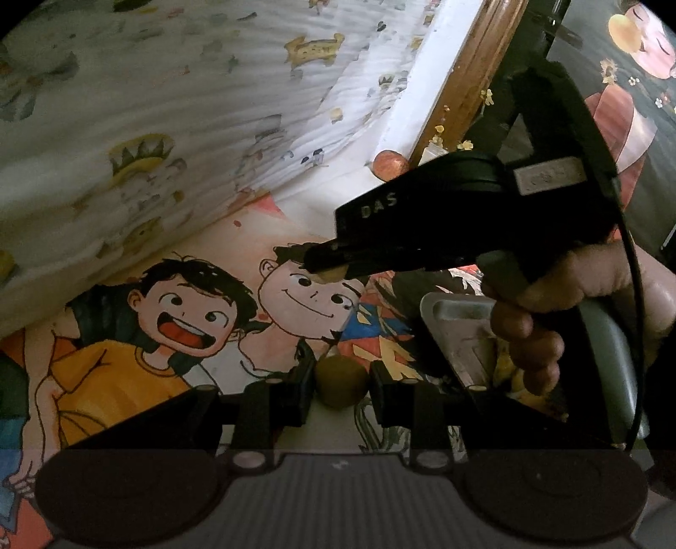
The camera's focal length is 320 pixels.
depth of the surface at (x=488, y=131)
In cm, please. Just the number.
65.7
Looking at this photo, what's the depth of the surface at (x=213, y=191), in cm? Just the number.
18.2
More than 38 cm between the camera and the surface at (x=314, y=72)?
No.
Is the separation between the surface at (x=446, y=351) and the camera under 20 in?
Yes.
